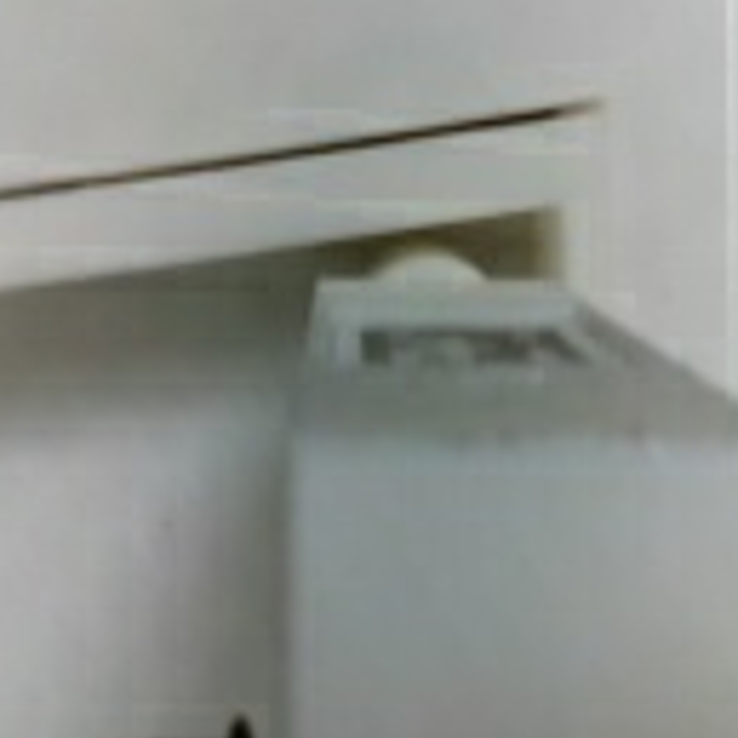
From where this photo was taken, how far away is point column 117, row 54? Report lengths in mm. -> It's roughly 114mm from the lens.
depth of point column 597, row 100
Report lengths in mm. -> Point column 597, row 100 sits about 115mm away.
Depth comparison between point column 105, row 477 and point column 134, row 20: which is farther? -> I'd go with point column 105, row 477.
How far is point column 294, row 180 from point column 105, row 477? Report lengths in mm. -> Roughly 48mm.
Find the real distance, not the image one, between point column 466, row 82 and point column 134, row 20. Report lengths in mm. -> 42mm or so.
